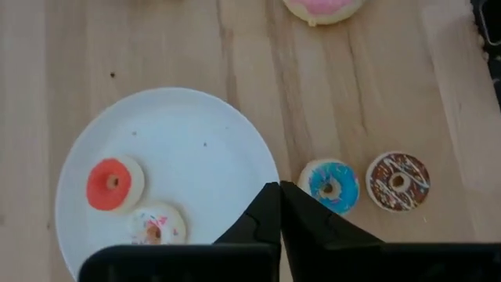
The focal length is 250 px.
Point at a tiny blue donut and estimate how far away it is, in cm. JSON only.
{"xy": [327, 181], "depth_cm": 20.5}
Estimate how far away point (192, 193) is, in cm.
22.2
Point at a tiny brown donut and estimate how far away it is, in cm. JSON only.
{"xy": [397, 176], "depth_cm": 19.8}
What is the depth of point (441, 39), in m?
0.230
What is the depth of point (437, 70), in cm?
22.6
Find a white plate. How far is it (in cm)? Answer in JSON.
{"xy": [196, 145], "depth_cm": 22.9}
